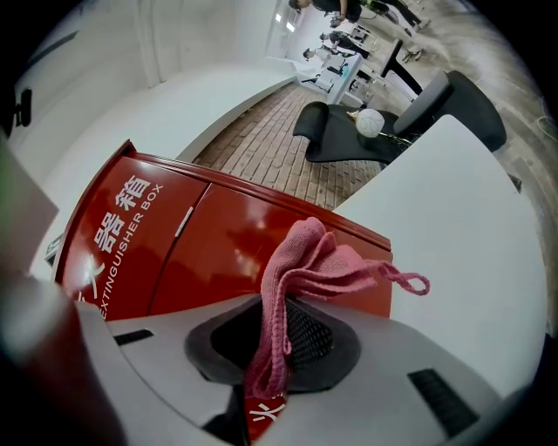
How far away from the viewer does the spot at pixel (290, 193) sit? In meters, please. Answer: Roughly 0.677 m
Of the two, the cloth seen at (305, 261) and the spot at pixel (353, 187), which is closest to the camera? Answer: The cloth seen at (305, 261)
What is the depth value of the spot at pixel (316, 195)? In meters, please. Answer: Roughly 0.716 m
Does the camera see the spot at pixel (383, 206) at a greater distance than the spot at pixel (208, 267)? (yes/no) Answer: Yes
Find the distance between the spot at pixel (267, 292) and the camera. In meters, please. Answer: Roughly 0.100 m
